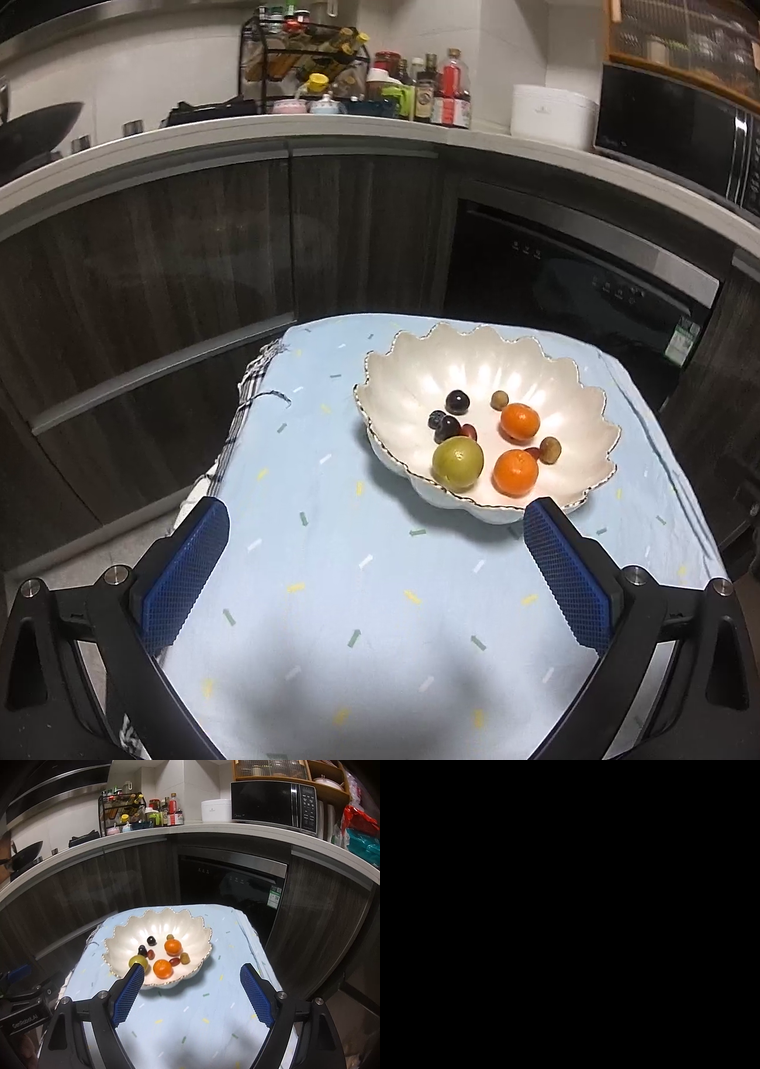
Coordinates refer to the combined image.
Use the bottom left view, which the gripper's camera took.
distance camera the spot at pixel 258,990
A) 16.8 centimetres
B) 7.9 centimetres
B
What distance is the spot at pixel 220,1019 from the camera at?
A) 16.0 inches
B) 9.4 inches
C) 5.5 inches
B
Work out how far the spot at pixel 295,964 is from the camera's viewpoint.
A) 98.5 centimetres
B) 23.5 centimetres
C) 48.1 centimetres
C
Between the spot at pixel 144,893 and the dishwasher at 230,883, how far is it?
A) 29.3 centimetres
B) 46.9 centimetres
B
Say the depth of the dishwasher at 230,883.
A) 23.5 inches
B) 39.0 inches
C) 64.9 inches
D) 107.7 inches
A
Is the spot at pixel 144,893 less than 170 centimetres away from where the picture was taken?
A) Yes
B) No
A
